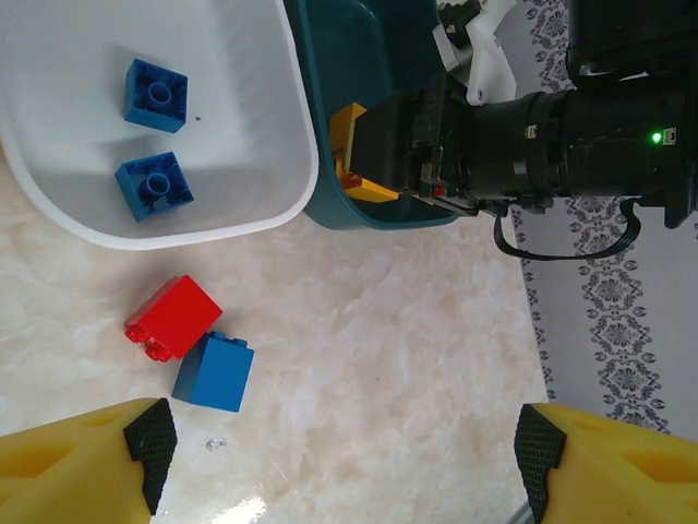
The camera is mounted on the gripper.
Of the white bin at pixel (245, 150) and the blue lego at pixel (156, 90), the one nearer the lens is the blue lego.
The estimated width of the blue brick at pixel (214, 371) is four centimetres.
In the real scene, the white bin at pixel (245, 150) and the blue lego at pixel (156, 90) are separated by seven centimetres, point to point.
